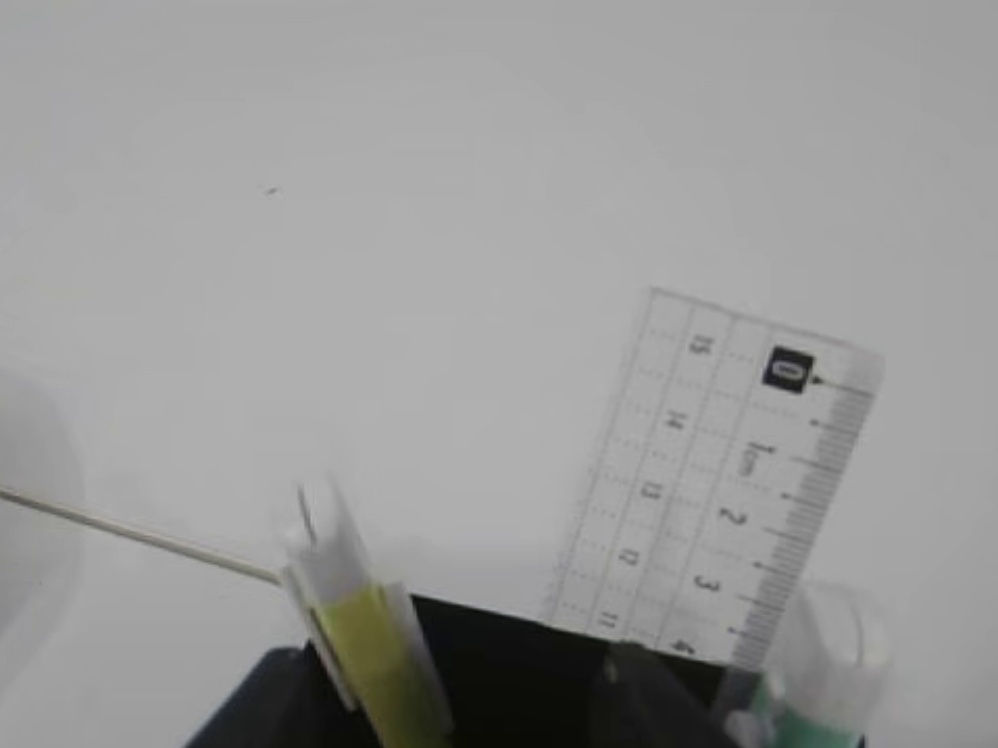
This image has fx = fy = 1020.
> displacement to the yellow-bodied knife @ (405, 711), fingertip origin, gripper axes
left by 0.5 cm, down by 1.6 cm, forward by 1.4 cm
